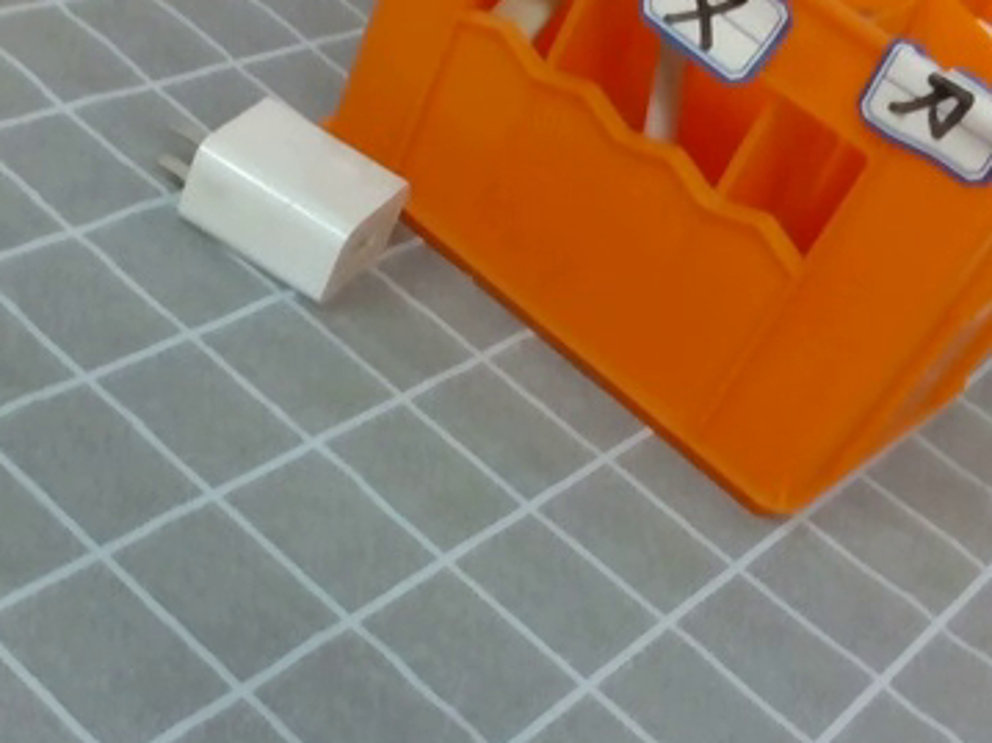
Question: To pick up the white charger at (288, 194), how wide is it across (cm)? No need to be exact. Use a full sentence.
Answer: In reality, the white charger at (288, 194) is 4 cm wide.

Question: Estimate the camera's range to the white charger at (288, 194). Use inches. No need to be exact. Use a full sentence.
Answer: The range from the camera to the white charger at (288, 194) is 19 in.

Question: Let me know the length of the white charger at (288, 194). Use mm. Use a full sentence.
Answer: The estimate for the length of the white charger at (288, 194) is 62 mm.

